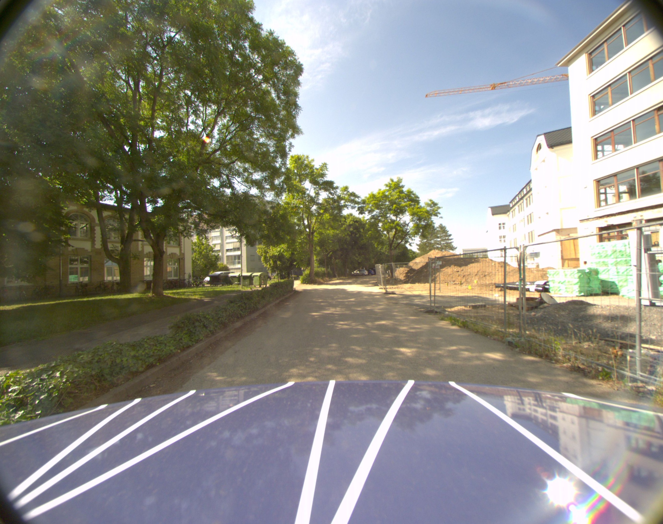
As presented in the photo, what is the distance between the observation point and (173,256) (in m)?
25.1

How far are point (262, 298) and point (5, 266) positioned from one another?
892 cm

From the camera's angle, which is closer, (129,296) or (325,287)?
(129,296)

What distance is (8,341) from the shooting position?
534 centimetres

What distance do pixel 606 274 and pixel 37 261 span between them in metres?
25.1

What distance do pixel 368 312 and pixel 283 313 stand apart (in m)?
3.45

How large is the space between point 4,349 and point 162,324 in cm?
283

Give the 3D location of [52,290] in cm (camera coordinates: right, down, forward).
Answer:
(-1937, 178, 1609)

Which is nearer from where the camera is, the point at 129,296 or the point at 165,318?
the point at 165,318

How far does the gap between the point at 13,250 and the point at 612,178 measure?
37893mm

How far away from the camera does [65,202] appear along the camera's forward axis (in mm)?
4642

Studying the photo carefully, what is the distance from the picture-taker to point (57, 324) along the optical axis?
710cm

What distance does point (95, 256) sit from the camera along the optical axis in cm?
1952

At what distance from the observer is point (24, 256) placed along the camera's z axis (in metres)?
8.37

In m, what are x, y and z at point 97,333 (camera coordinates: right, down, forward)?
(-6.43, 1.87, 6.36)

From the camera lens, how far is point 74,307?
10370 millimetres

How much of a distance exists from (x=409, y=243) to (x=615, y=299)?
763 inches

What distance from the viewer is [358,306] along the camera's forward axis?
36.4ft

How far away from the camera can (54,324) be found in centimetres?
703

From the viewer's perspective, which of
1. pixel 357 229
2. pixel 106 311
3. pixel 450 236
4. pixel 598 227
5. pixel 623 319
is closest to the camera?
pixel 623 319

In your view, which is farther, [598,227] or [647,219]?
[598,227]

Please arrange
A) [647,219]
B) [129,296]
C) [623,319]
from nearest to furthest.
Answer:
[623,319] → [129,296] → [647,219]

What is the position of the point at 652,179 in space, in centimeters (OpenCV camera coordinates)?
(2791, -739, 2032)
